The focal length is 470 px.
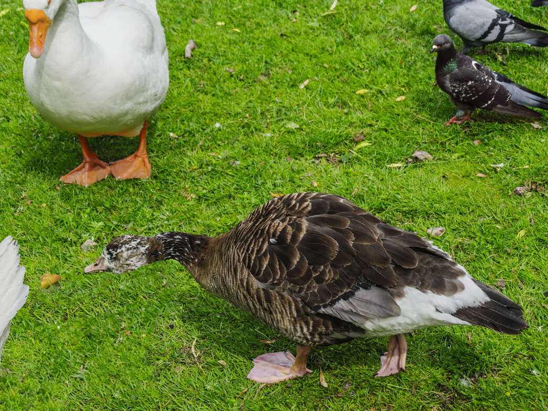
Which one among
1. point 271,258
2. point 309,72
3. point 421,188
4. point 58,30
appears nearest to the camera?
point 271,258

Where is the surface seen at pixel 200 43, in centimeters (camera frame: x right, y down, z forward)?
(-110, -244, 706)

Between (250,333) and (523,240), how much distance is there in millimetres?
2690

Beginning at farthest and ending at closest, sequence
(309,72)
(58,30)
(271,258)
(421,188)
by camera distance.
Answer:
(309,72) → (421,188) → (58,30) → (271,258)

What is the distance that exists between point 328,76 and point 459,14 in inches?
71.7

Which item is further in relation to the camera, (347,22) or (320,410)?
(347,22)

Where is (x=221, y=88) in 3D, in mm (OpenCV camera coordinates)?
(-723, -1610, 6482)

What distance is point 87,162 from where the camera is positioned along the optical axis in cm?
542

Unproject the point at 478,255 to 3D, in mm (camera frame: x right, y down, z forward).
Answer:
(1900, 467, 4415)

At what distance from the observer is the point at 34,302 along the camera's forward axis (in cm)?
433

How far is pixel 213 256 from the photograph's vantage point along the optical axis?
383 centimetres

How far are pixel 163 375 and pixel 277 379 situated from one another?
3.09 ft

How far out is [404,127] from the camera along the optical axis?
5.79 meters

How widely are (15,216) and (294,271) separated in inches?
137

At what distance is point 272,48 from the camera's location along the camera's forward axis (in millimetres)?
6900

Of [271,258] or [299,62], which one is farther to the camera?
[299,62]

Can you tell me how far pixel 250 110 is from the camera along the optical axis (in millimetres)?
6167

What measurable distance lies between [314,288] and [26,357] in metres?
2.59

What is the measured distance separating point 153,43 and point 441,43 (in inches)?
129

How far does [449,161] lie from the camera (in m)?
5.37

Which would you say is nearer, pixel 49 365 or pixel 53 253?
pixel 49 365

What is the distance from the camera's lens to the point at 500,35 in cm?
611

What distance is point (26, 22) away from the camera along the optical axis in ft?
24.1
